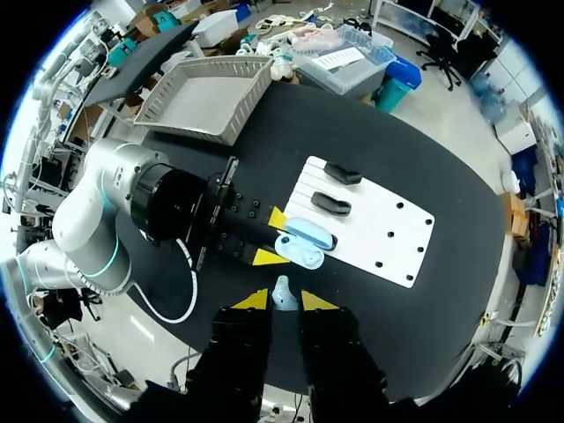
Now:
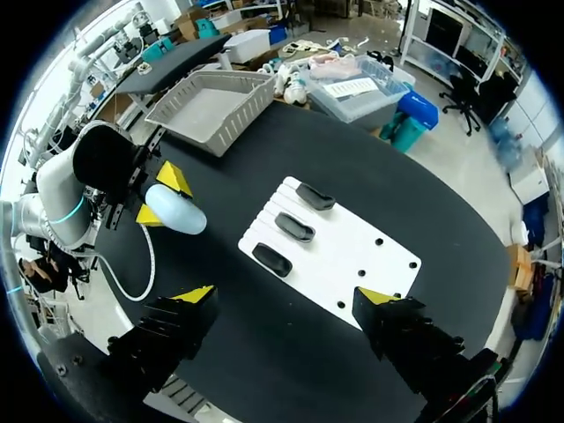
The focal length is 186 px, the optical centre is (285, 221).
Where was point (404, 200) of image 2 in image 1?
[413, 165]
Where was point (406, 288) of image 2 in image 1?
[426, 242]
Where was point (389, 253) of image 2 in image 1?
[409, 213]
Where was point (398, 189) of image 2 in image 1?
[407, 156]
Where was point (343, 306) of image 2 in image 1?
[381, 265]
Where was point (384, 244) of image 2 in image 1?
[404, 207]
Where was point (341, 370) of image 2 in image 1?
[386, 322]
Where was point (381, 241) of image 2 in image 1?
[401, 204]
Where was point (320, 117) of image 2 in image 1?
[320, 93]
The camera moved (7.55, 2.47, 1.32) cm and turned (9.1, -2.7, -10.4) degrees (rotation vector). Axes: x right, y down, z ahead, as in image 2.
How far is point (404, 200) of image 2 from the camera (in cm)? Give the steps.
Same point in image 1: (413, 165)
Lens distortion: too large to triangulate
Estimated depth ≈ 30.7 cm
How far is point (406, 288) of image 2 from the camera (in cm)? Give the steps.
Same point in image 1: (426, 242)
Lens distortion: too large to triangulate
Estimated depth ≈ 25.8 cm
